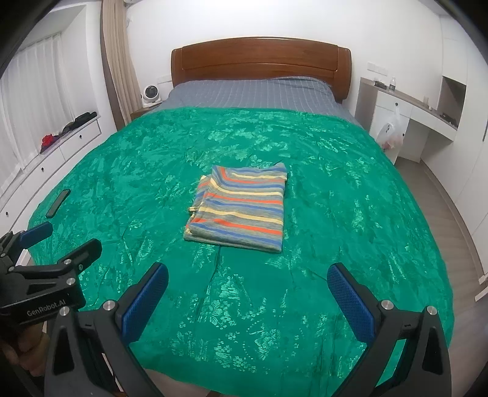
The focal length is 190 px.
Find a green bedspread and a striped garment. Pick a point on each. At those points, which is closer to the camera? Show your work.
Green bedspread: at (243, 323), depth ≈ 25.4 cm
Striped garment: at (236, 208), depth ≈ 39.9 cm
Compare the depths: 25.4 < 39.9
Closer: green bedspread
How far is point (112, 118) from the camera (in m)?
1.724
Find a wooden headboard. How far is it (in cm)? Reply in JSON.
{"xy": [239, 58], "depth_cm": 134.3}
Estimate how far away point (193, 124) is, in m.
0.863
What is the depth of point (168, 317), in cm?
25.6
